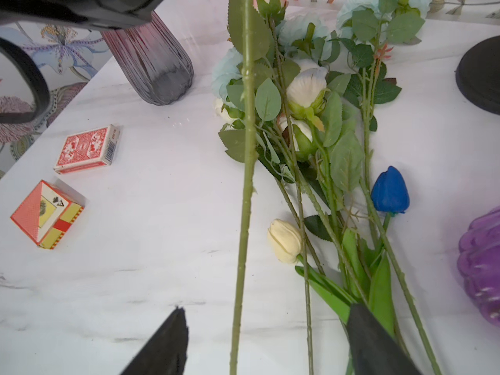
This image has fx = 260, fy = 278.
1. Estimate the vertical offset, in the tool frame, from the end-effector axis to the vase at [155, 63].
up: 0.058 meters
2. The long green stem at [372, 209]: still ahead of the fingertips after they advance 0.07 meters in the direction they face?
yes
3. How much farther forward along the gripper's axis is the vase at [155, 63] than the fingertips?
~0.357 meters
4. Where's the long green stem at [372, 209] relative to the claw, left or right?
right
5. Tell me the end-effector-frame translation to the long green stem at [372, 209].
right: 0.105 meters, down: 0.056 meters, forward: 0.160 meters
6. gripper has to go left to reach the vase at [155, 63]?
yes
